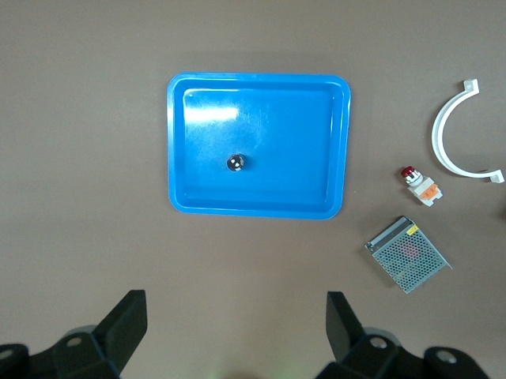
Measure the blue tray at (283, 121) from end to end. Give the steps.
True size ≈ 33.1 cm
Edges: (167, 141), (345, 148)
Size in pixels = √((345 − 167)² + (148 − 141)²) = 178 px
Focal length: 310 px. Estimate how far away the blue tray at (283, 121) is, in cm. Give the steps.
Depth = focal length × true size / size in pixels = 310 × 33.1 / 178 = 57.6 cm
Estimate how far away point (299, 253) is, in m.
0.634
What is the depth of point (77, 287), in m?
0.677
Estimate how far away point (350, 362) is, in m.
0.092
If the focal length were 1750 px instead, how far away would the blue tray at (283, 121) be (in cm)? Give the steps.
Depth = focal length × true size / size in pixels = 1750 × 33.1 / 178 = 325.4 cm
